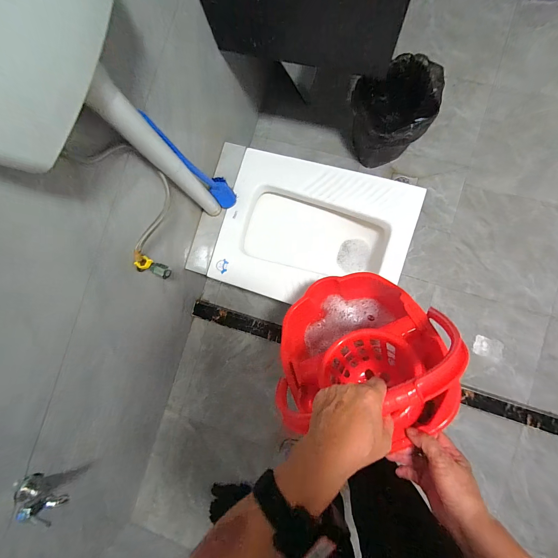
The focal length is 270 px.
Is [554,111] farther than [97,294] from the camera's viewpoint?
Yes

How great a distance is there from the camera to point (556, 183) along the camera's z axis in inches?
40.16

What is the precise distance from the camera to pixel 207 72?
0.767 m

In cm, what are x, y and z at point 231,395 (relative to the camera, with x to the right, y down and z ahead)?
(-18.9, 46.9, 108.6)

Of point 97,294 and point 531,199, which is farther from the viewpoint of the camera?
point 531,199

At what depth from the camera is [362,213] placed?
2.861 feet

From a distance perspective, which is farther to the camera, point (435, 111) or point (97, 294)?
point (435, 111)

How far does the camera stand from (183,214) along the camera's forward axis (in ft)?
2.786

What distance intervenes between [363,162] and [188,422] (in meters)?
1.294

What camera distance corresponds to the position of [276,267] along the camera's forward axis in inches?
34.50

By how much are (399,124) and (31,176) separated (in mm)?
1062

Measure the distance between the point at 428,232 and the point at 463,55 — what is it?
0.838 meters

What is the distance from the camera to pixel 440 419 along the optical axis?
410 mm

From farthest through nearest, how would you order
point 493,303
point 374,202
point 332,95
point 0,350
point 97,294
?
point 332,95
point 493,303
point 374,202
point 97,294
point 0,350

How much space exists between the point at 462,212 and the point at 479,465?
3.107ft

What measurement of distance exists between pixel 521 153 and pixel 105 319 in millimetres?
1520

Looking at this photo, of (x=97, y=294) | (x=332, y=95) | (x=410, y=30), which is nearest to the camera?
(x=97, y=294)

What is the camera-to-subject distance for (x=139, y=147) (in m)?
0.529

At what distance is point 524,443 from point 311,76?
1.586 meters

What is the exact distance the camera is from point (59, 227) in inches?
18.68

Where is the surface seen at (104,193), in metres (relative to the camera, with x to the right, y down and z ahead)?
(-0.347, -0.170, 0.549)

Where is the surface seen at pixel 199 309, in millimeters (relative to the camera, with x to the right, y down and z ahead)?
(-326, 126, 1121)

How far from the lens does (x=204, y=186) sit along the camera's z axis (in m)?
0.809
